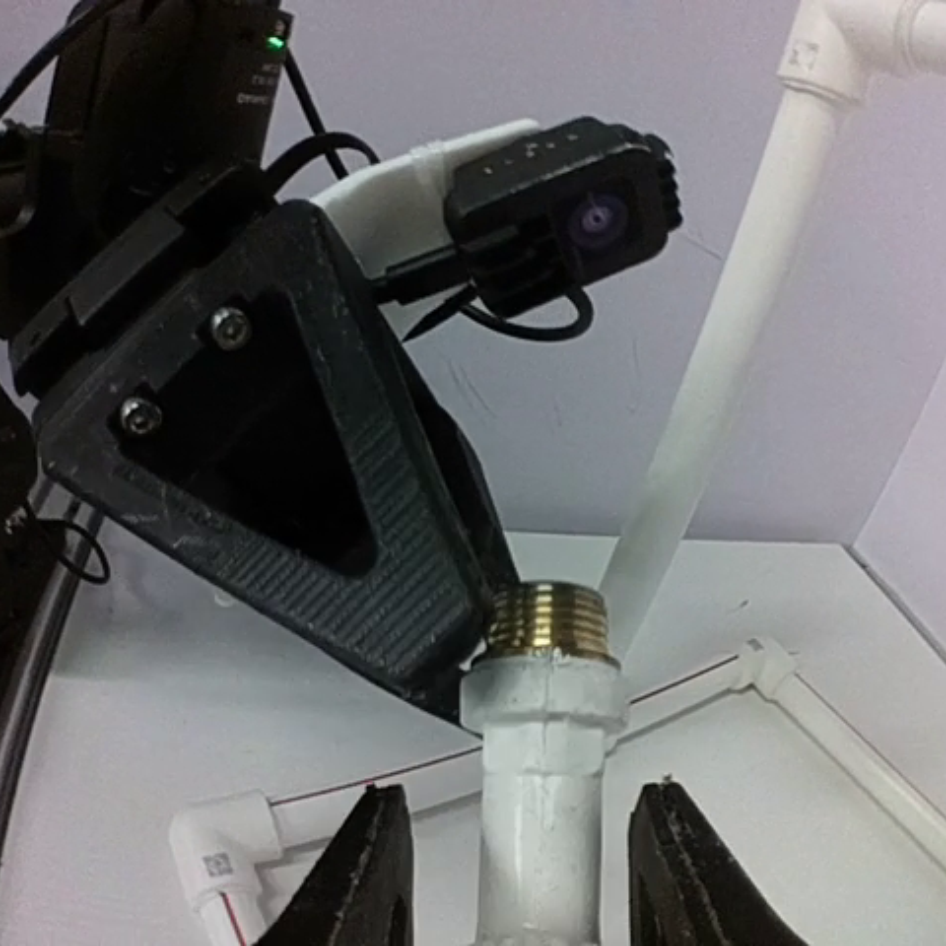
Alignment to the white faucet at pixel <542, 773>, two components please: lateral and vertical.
Right: 0.1 cm, up: 1.4 cm.
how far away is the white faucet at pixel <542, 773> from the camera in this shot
About 8.5 cm.
